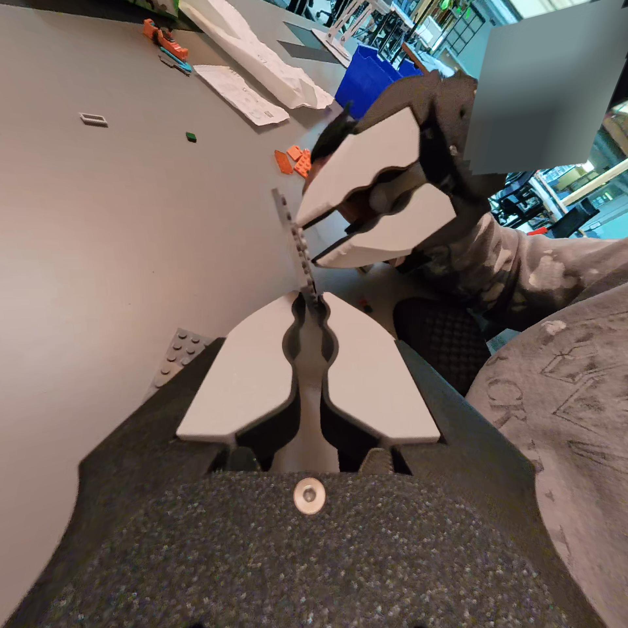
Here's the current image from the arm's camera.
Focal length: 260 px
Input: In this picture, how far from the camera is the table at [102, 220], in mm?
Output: 176 millimetres
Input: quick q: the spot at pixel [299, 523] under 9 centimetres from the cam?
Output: yes
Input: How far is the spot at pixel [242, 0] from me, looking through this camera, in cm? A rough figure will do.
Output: 58 centimetres
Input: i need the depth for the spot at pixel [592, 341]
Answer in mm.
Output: 228 millimetres
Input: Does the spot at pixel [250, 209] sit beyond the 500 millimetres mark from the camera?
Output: no
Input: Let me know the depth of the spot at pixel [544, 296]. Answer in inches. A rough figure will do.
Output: 12 inches
